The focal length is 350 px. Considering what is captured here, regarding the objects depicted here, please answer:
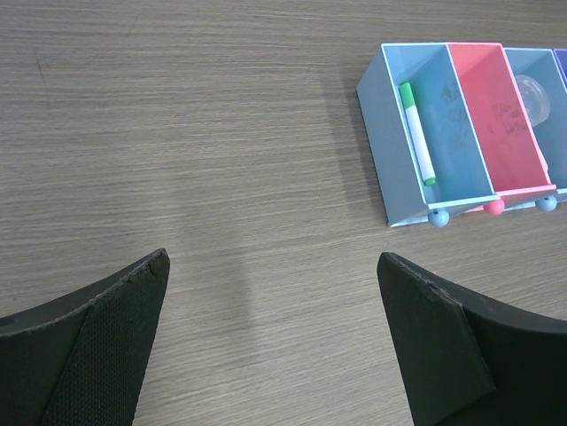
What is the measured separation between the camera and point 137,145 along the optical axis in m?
0.318

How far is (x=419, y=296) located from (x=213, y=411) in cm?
23.9

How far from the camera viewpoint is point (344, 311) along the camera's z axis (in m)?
0.328

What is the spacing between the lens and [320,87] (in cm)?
38.6

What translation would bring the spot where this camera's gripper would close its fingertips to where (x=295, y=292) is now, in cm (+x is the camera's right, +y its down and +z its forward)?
(1.4, 5.3, 17.2)

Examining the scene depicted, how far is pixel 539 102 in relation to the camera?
1.272ft

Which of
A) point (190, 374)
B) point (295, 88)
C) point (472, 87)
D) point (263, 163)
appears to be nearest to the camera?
point (190, 374)

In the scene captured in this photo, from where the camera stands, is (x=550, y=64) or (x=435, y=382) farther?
(x=550, y=64)

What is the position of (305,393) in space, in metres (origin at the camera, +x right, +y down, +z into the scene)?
(0.018, 0.155, 0.301)

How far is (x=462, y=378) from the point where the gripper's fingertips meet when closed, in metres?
0.083

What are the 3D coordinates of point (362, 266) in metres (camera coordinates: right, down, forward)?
(0.078, 0.051, 0.345)

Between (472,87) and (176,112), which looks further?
(472,87)

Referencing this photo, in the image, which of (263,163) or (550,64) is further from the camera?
(550,64)

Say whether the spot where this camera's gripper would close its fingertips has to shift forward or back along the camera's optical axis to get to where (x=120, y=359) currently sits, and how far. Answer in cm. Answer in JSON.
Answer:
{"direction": "back", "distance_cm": 4.5}

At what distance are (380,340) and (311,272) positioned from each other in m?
0.093

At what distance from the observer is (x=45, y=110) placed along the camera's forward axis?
0.305 m

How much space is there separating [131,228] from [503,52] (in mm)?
414

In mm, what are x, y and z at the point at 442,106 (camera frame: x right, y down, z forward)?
(167, -114, 364)

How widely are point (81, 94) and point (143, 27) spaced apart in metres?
0.096

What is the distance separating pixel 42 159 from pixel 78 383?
10.98 inches

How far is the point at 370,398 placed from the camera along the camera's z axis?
0.314m

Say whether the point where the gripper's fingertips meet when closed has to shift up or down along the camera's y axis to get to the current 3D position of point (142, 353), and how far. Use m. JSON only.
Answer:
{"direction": "down", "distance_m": 0.030}

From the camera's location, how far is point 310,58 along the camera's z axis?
0.393 metres

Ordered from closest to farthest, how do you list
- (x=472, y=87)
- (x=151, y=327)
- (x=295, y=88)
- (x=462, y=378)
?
(x=462, y=378), (x=151, y=327), (x=295, y=88), (x=472, y=87)

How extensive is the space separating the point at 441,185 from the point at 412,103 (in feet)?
0.323

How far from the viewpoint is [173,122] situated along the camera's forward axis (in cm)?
33.2

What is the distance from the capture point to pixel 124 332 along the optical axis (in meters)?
0.106
